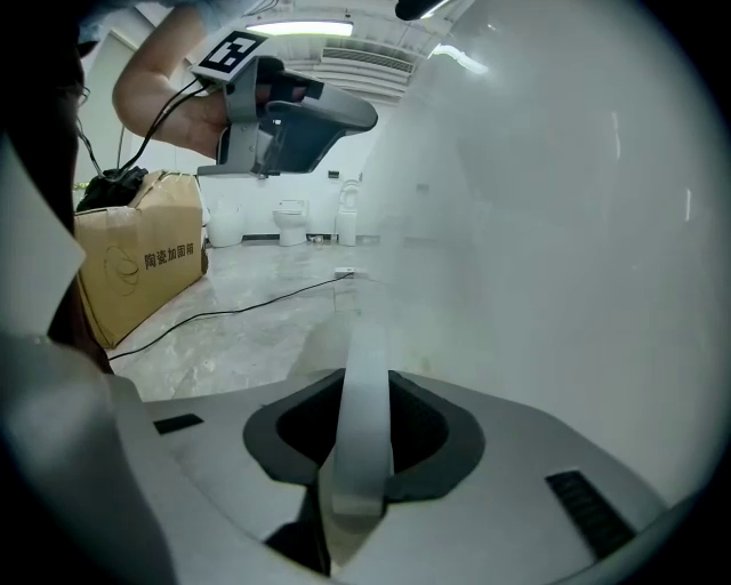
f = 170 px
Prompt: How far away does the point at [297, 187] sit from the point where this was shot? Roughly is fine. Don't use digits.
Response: Eight feet.

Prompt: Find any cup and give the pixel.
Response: Not visible.

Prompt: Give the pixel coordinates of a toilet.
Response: [290, 221]

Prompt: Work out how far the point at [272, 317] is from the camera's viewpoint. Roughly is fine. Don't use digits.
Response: Two feet.

